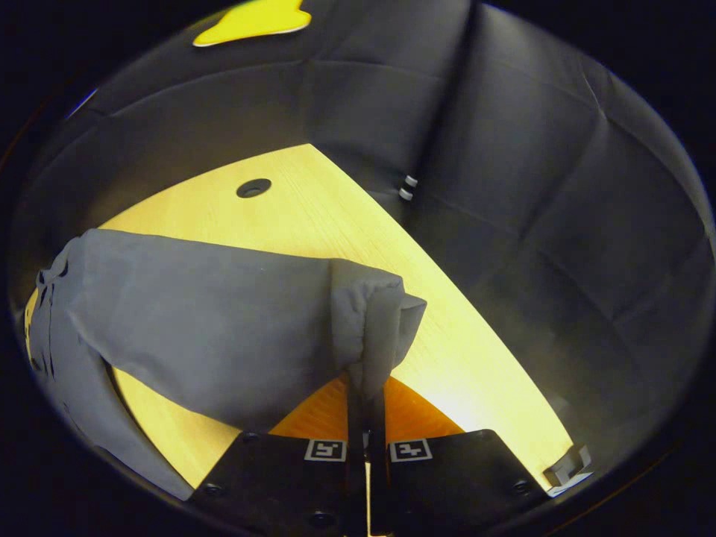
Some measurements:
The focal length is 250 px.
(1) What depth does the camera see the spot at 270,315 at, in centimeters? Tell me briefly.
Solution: Roughly 18.4 cm from the viewpoint.
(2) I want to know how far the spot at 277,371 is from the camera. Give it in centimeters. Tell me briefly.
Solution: 15.8 cm or so.
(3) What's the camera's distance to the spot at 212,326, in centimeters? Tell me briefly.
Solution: Approximately 17.2 cm.
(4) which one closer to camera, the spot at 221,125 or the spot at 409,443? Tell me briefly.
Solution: Should be the spot at 409,443.
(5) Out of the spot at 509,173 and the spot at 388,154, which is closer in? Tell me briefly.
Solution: The spot at 509,173.
